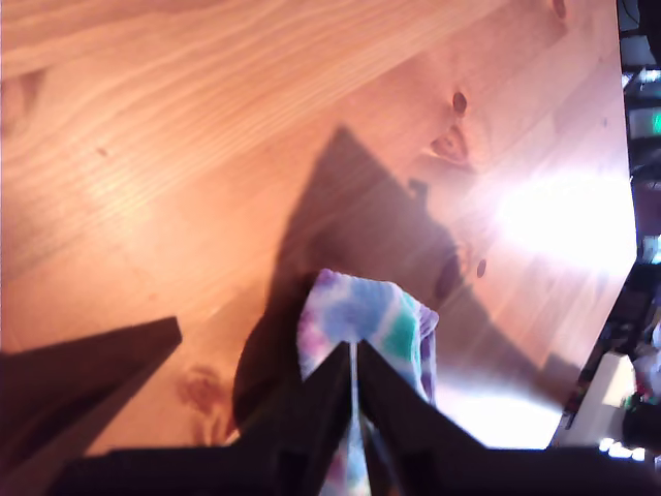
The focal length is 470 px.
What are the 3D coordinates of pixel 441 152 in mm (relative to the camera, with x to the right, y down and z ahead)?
(58, -61, 274)

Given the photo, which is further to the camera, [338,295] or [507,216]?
[507,216]

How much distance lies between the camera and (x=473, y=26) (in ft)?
0.943

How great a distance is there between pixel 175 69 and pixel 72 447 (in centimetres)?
12.5

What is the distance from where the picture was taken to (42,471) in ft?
0.452

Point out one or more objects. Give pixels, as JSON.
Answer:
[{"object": "thin slit", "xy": [352, 351]}]

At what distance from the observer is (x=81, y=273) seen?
141 mm

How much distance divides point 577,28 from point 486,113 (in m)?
0.183

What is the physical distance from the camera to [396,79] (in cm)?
23.9

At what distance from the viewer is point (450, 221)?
0.287m

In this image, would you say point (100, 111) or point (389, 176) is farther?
point (389, 176)

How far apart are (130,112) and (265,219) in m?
0.062

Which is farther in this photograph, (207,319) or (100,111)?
(207,319)

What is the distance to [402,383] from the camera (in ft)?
0.338

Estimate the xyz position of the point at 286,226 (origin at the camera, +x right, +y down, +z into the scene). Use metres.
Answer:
(-0.023, -0.013, 0.196)

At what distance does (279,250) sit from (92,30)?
0.097 meters

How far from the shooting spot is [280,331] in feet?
0.650

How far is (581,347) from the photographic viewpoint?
0.487 m
